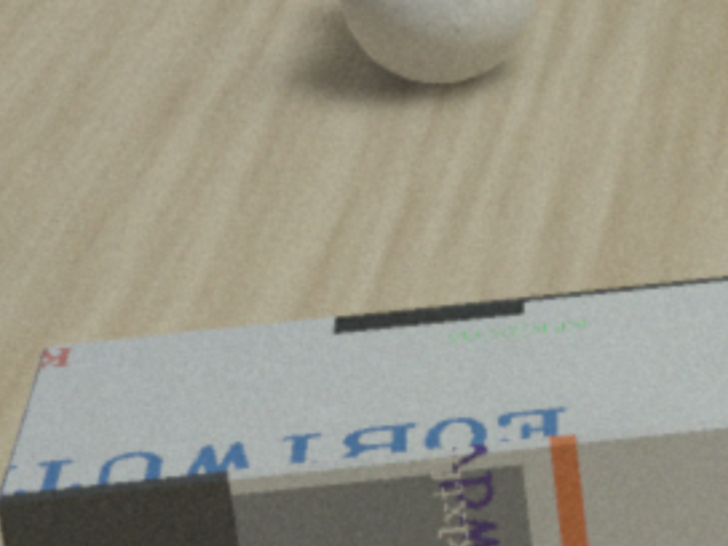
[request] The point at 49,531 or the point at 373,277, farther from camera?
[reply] The point at 373,277
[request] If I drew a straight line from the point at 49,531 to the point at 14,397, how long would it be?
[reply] 11.4 centimeters
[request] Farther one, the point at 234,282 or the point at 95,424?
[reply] The point at 234,282
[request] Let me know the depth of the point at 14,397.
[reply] 48.7 centimeters
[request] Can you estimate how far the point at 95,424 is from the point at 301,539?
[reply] 3.1 centimeters
